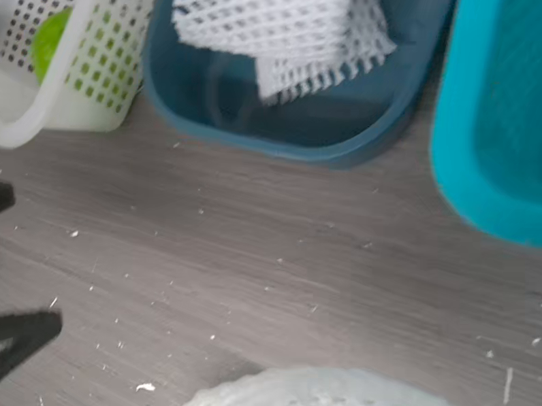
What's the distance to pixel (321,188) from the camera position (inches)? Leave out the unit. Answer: 11.8
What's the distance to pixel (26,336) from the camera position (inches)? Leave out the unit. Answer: 7.3
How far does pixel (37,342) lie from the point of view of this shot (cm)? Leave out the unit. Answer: 18.9
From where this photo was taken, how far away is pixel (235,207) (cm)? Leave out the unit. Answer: 32.0
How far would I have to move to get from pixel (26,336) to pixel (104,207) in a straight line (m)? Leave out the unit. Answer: 0.191
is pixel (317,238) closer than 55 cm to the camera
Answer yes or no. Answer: Yes
